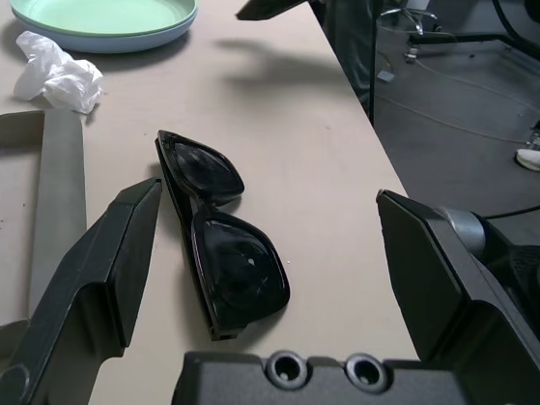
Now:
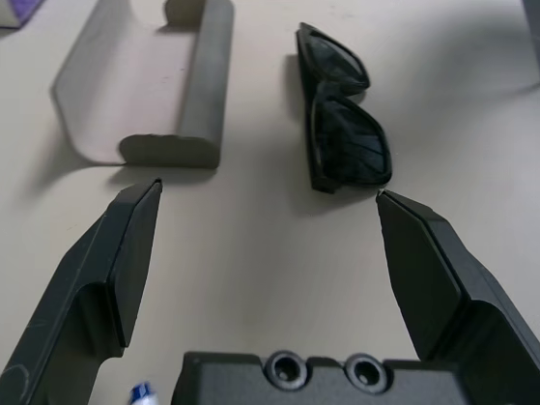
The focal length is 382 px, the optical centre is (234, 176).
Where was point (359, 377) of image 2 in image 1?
on the gripper
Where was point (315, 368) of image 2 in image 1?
on the gripper
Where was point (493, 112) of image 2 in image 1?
[359, 192]
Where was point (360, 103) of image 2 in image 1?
[238, 213]
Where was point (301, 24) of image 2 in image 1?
[160, 132]
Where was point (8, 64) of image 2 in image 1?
out of view
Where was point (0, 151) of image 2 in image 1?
out of view
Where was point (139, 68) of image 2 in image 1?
out of view
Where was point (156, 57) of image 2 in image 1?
out of view
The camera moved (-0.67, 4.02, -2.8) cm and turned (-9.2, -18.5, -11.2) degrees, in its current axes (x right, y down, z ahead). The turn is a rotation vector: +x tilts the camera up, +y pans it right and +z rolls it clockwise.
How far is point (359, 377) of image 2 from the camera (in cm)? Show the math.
Match in image 1: it moves with the camera, so can't triangulate
Estimated depth: about 5.8 cm
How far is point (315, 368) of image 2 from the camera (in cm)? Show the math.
Match in image 1: it moves with the camera, so can't triangulate
Estimated depth: about 5.7 cm
